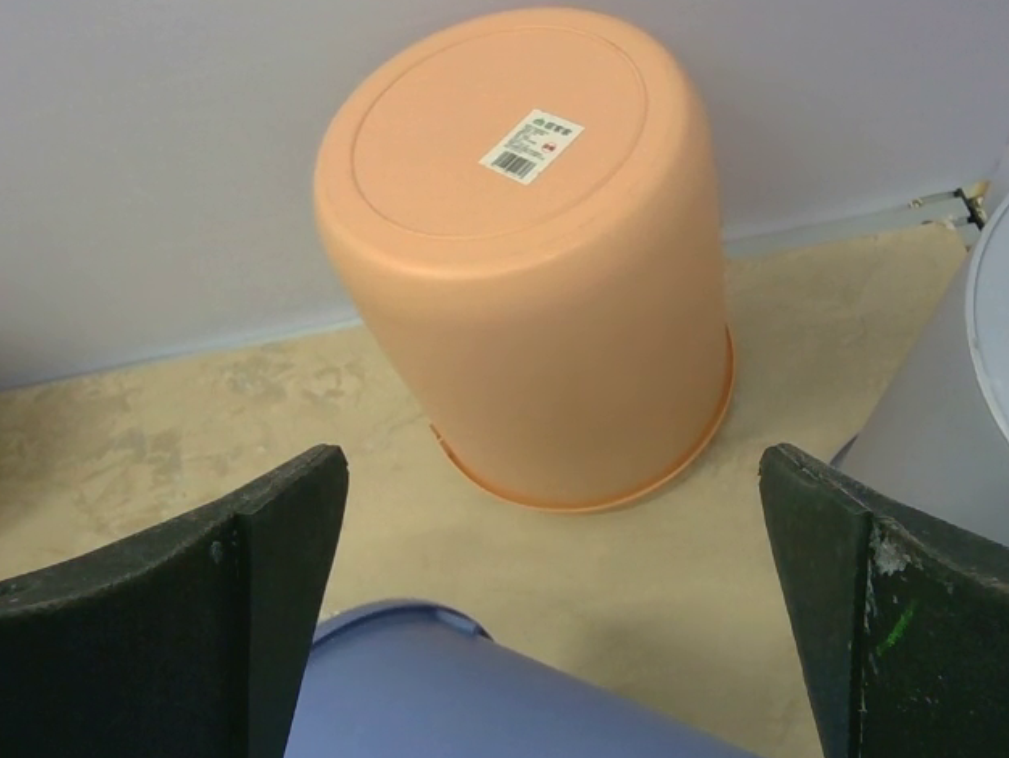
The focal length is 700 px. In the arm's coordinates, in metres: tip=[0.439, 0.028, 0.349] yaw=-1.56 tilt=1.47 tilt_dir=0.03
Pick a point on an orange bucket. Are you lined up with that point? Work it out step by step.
Orange bucket: at (514, 178)
Going straight down, the gripper lands at: (670, 699)
Error right in the image ≈ -0.035 m
Error up in the image ≈ 0.185 m
Image right, in the arm's axes = (cos(yaw), sin(yaw)) = (cos(-1.56), sin(-1.56)) = (0.011, -1.000)
Image up, in the arm's axes = (-sin(yaw), cos(yaw)) = (1.000, 0.011)
Move = error right * image right + error up * image up = -0.035 * (0.011, -1.000) + 0.185 * (1.000, 0.011) = (0.185, 0.037) m
Target = tip + move = (0.439, 0.028) + (0.185, 0.037) = (0.624, 0.065) m
Length of the move = sqrt(0.185^2 + 0.037^2) = 0.189 m
Lined up (within 0.02 m)? 0.189 >= 0.02, so no
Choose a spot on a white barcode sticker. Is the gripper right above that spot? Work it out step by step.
White barcode sticker: at (543, 134)
Going straight down, the gripper lands at: (670, 699)
Error right in the image ≈ -0.021 m
Error up in the image ≈ 0.210 m
Image right, in the arm's axes = (cos(yaw), sin(yaw)) = (cos(-1.56), sin(-1.56)) = (0.011, -1.000)
Image up, in the arm's axes = (-sin(yaw), cos(yaw)) = (1.000, 0.011)
Move = error right * image right + error up * image up = -0.021 * (0.011, -1.000) + 0.210 * (1.000, 0.011) = (0.210, 0.023) m
Target = tip + move = (0.439, 0.028) + (0.210, 0.023) = (0.649, 0.051) m
Length of the move = sqrt(0.210^2 + 0.023^2) = 0.211 m
Lined up (within 0.02 m)? 0.211 >= 0.02, so no
